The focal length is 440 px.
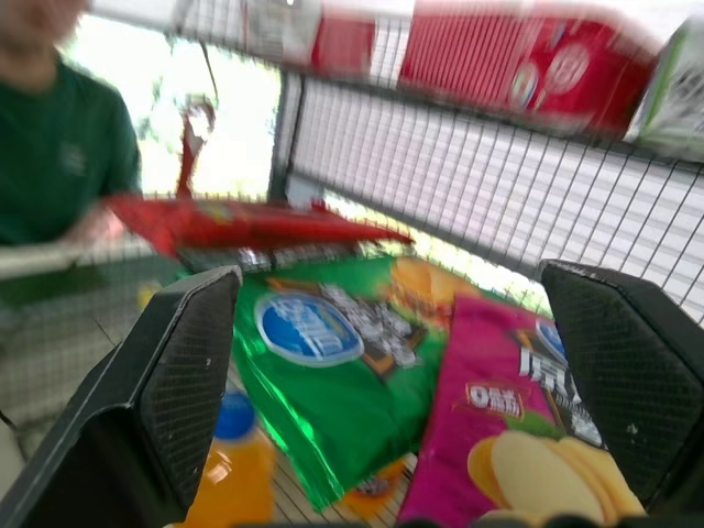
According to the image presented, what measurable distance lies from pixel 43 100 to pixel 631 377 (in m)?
1.023

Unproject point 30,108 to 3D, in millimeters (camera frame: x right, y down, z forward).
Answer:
(-595, -287, 803)

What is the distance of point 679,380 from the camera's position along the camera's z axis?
0.062m

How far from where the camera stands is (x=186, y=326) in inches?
2.86

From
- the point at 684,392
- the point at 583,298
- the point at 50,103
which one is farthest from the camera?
the point at 50,103

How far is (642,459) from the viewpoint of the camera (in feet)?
0.228

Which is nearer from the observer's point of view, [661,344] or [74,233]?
[661,344]

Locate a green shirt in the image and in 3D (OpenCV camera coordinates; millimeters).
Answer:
(65, 155), at (-559, -210, 851)

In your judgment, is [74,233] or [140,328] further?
[74,233]

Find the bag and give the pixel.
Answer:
[502, 422]

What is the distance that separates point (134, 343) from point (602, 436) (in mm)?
85

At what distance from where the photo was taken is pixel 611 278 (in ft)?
0.265

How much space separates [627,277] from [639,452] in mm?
31

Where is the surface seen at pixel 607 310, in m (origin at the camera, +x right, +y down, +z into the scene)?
(0.048, 0.009, 0.078)

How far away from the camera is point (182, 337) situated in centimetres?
7.0

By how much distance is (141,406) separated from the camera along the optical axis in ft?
0.192

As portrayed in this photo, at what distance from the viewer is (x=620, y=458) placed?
0.245 ft

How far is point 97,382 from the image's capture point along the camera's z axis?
0.204 ft
